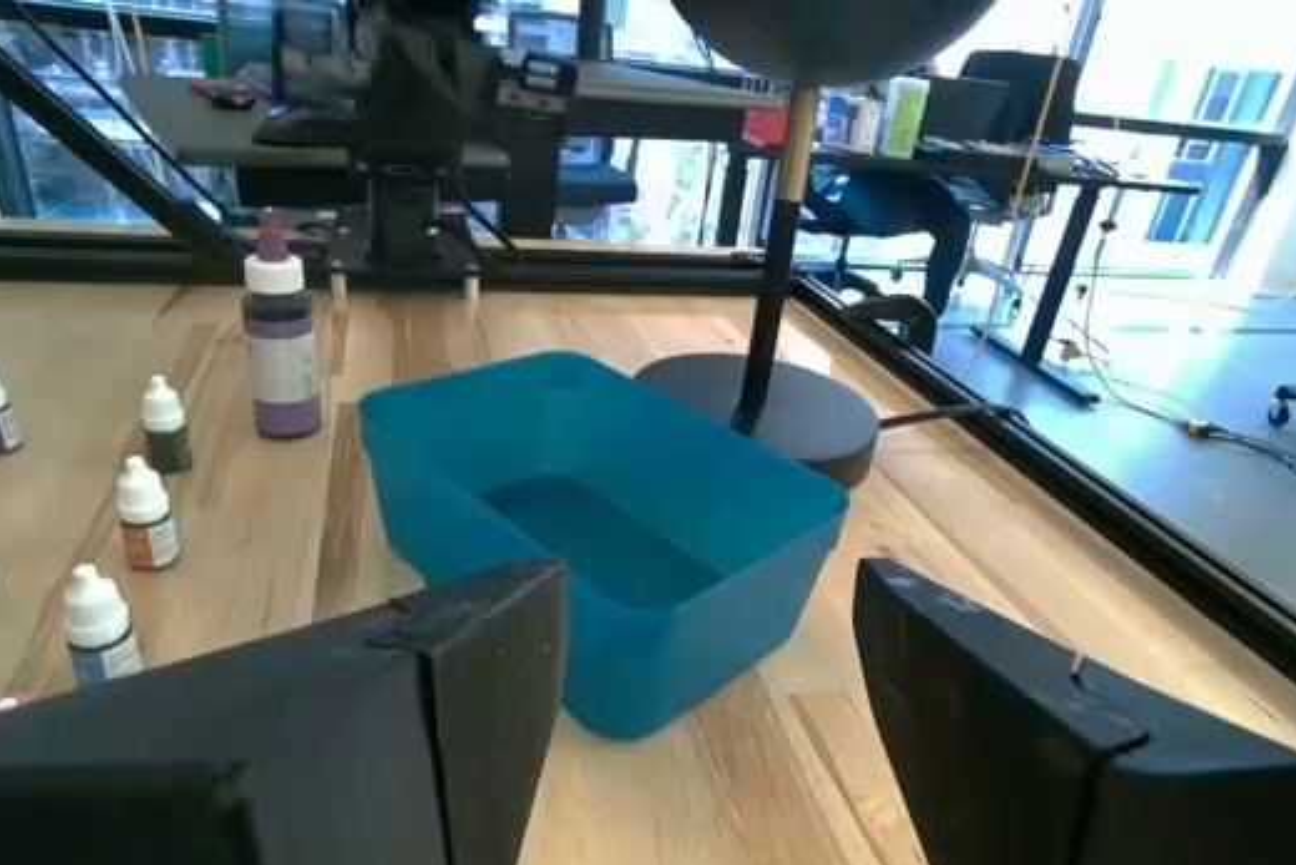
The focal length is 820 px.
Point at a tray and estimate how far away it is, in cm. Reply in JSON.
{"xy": [681, 621], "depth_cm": 24.4}
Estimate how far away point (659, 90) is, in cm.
104.4
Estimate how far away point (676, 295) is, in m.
0.74
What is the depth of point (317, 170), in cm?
83.2
